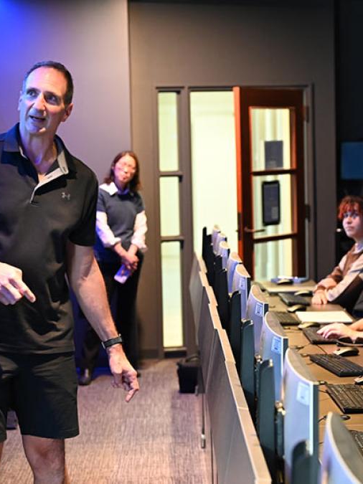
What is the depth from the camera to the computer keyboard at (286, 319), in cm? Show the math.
Opposite edges: (273, 312), (300, 322)
Physical size across the line of sight ≈ 15.8 cm
Size in pixels = √((300 − 273)² + (322 − 312)²) = 29 px
Focal length ≈ 980 px
Distance = focal length × physical size / size in pixels = 980 × 15.8 / 29 = 533.9 cm
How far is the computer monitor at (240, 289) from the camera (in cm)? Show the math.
Opposite edges: (240, 264), (231, 319)
Physical size across the line of sight ≈ 21.4 cm
Size in pixels = √((240 − 231)² + (319 − 264)²) = 56 px
Distance = focal length × physical size / size in pixels = 980 × 21.4 / 56 = 374.5 cm
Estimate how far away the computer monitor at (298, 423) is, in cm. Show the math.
Opposite edges: (290, 348), (290, 482)
Physical size across the line of sight ≈ 28.3 cm
Size in pixels = 482 − 348 = 134 px
Distance = focal length × physical size / size in pixels = 980 × 28.3 / 134 = 207.0 cm
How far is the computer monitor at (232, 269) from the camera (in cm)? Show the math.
Opposite edges: (235, 251), (231, 292)
Physical size across the line of sight ≈ 18.8 cm
Size in pixels = √((235 − 231)² + (292 − 251)²) = 41 px
Distance = focal length × physical size / size in pixels = 980 × 18.8 / 41 = 449.4 cm
